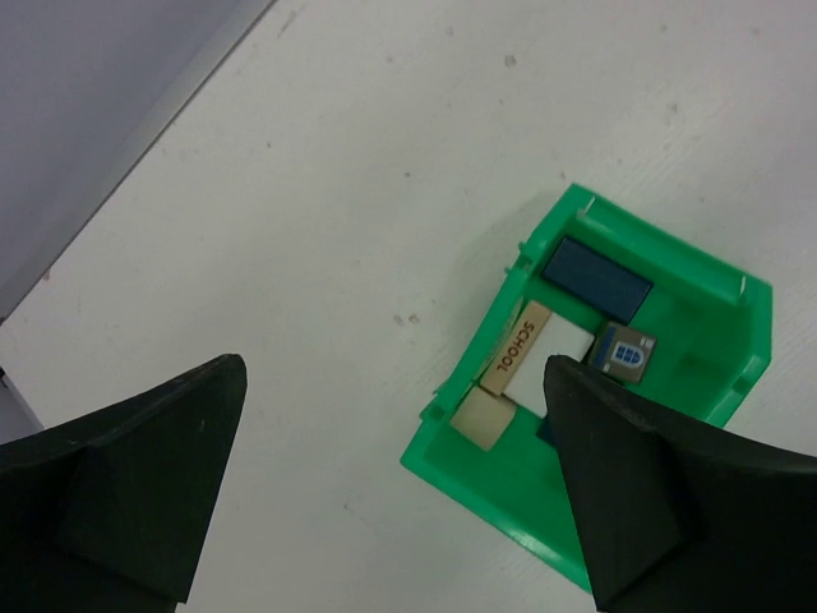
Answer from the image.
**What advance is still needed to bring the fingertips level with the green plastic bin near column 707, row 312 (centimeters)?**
11 centimeters.

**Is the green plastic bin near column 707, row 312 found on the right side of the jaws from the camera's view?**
Yes.

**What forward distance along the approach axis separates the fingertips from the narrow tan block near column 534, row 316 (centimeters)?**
11 centimeters.

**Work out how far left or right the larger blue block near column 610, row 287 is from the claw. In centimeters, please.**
13 centimeters right.

